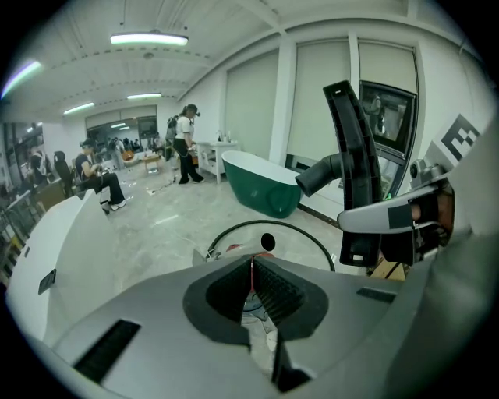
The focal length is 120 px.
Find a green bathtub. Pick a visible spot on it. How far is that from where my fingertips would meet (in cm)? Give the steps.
Where the fingertips would meet: at (259, 251), depth ≈ 11.0 cm
Green bathtub: at (263, 186), depth ≈ 131.6 cm
Ahead = object depth - fingertip depth = 131.6 - 11.0 = 120.6 cm
Right of the fingertips ≈ 13.5 cm
Down from the fingertips ≈ -17.6 cm
Straight-line distance = √(ahead² + right² + down²) = √(120.6² + 13.5² + (-17.6)²) = 122.6 cm
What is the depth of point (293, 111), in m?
1.466
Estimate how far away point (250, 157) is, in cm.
191.6
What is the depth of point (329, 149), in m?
1.315
